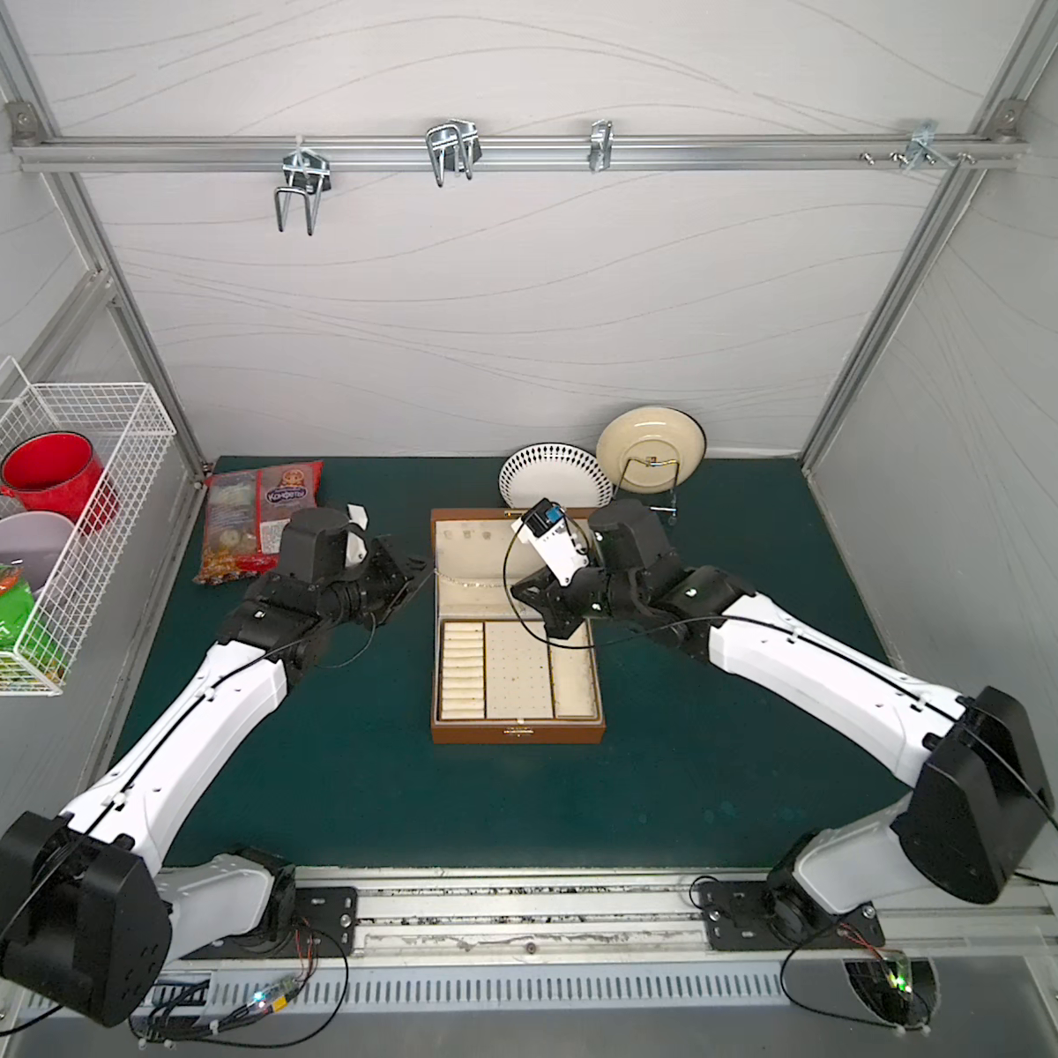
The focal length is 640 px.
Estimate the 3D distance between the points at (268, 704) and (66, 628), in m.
0.222
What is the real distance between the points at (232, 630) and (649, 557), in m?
0.389
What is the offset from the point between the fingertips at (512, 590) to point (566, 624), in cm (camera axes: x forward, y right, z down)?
-8.8, 5.5, 2.8
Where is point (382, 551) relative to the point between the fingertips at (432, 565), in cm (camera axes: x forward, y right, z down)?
-9.4, -4.8, -2.2
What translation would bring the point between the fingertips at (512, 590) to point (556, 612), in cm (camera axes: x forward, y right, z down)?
-9.9, 4.3, 1.3
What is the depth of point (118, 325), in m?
0.998
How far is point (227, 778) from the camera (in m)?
0.514
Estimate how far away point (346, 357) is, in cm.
108.4
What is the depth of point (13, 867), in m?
0.400
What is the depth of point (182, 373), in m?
1.106
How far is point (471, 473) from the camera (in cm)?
116.0
